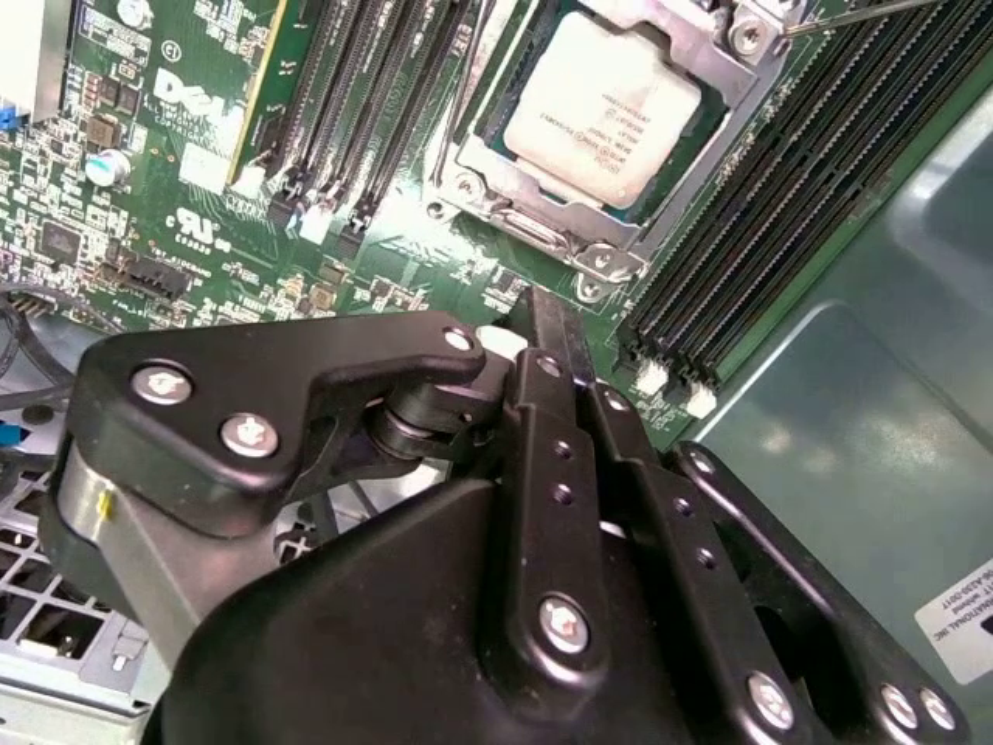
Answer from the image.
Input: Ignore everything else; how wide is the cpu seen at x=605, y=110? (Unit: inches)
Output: Something like 1.7in.
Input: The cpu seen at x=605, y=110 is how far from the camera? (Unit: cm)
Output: I'd estimate 16.6cm.
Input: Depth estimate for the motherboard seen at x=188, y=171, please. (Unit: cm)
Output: Close to 18.5cm.
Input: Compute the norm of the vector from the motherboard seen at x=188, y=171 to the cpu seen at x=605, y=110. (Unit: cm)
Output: Roughly 12.5cm.
